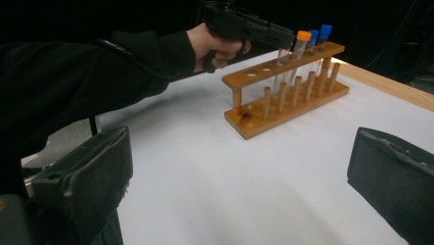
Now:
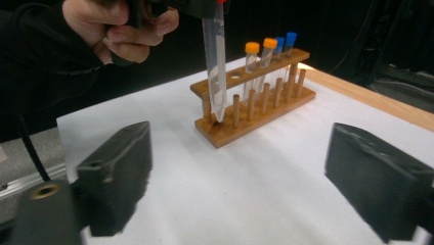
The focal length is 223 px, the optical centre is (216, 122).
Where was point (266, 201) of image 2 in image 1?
[294, 193]
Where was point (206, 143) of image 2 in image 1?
[235, 134]
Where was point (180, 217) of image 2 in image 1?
[209, 202]
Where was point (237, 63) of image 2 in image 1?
[270, 56]
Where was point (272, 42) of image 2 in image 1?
[306, 34]
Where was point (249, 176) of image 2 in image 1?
[277, 167]
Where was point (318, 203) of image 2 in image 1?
[348, 199]
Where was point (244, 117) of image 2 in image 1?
[273, 110]
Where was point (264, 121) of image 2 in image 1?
[294, 115]
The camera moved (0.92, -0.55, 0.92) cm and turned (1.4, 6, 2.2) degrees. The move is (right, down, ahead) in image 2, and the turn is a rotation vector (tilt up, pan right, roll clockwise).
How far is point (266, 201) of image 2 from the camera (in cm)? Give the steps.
In image 1: (294, 193)
Lens distortion: small
With the camera's turn undone = (294, 193) rotated by (-1.4, -6, -2.2) degrees = (272, 194)
Parallax in y = 194 − 201 = -7 px, too small to triangulate
Depth ≈ 27.0 cm
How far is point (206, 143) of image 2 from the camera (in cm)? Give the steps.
In image 1: (235, 134)
Lens distortion: small
With the camera's turn undone = (235, 134) rotated by (-1.4, -6, -2.2) degrees = (212, 139)
Parallax in x = 212 − 206 = 6 px, too small to triangulate
Depth ≈ 35.5 cm
